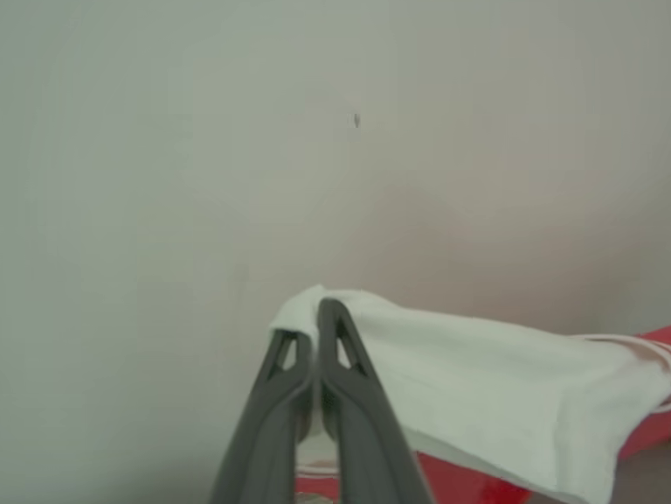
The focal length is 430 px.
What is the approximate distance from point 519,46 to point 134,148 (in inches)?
10.41

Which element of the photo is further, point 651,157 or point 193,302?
point 651,157

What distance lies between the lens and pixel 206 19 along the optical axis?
0.232 metres

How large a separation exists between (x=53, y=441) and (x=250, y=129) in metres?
0.313

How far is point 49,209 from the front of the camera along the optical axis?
0.744 feet

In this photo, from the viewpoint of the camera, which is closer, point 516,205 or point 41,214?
point 41,214

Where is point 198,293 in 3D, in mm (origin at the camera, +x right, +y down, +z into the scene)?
(-91, 28, 281)

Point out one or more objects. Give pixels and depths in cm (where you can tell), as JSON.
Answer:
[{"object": "plain pale wall", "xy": [95, 120], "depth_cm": 21.4}, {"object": "garment", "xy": [489, 393]}]

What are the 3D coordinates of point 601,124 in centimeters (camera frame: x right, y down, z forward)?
(20.3, -9.7, 34.0)

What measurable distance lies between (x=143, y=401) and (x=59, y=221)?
16.9 centimetres

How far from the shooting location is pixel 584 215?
0.308 m

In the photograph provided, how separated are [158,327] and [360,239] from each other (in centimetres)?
15.1

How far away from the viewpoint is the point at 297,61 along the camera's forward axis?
0.254 metres

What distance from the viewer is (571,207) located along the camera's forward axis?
30.1 cm

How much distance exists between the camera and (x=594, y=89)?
0.335 metres

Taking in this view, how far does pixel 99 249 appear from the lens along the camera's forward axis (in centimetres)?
24.7

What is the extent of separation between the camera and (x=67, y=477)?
1.222 feet

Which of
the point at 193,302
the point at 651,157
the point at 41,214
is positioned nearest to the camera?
the point at 41,214
